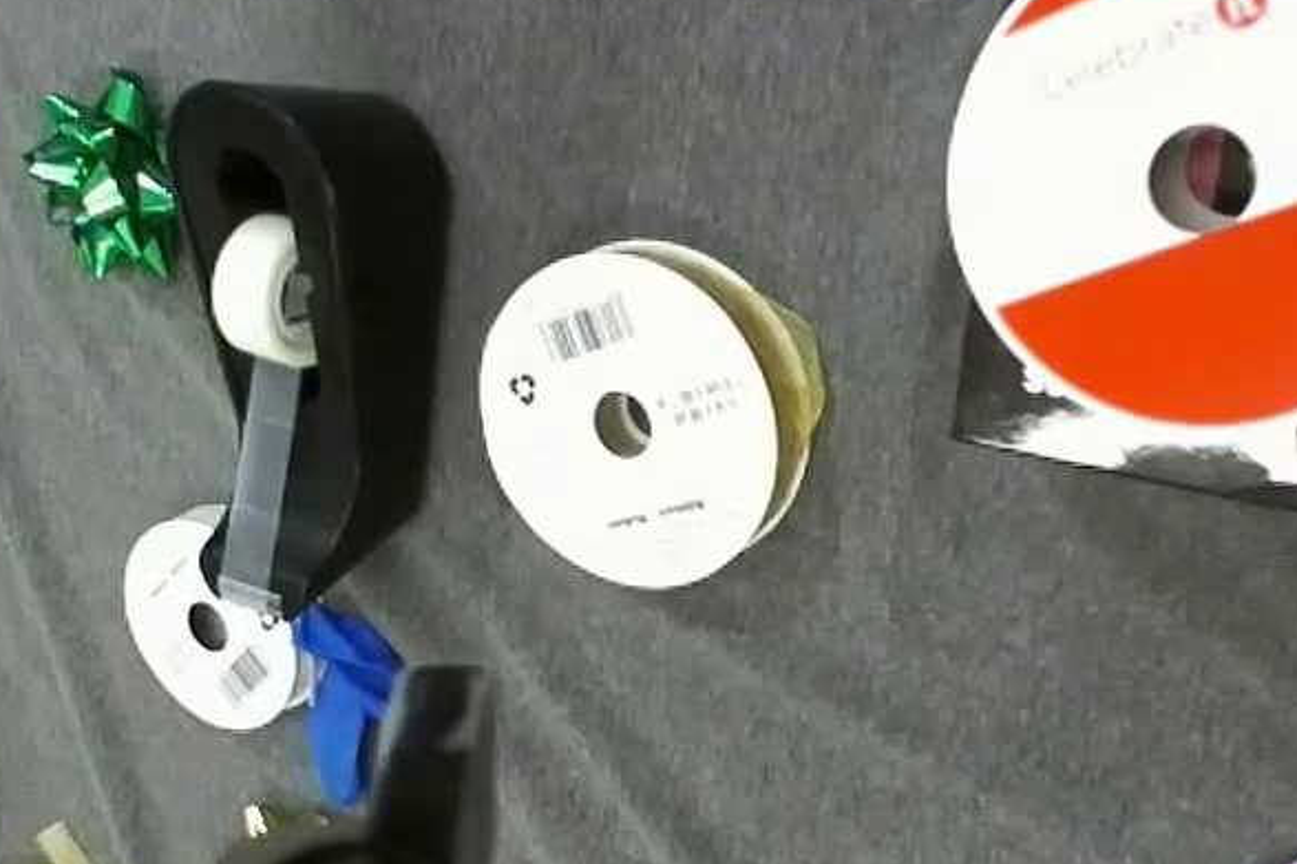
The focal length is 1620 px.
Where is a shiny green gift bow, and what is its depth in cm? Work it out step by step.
Pixel: (109, 175)
Endpoints: (88, 102), (115, 275)
Apparent span = √((115 − 88)² + (275 − 102)²) = 175 px
Real span ≈ 5.8 cm
Distance from the camera = focal length × real span / apparent span = 1620 × 5.8 / 175 = 53.7 cm
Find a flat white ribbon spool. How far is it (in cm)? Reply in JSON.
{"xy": [191, 661], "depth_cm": 62.5}
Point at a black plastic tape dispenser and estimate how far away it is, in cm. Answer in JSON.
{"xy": [385, 286], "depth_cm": 49.4}
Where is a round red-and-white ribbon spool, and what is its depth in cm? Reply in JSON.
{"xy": [1236, 286], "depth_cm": 31.2}
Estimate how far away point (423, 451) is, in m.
0.547
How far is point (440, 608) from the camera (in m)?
0.571
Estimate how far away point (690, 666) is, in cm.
52.3
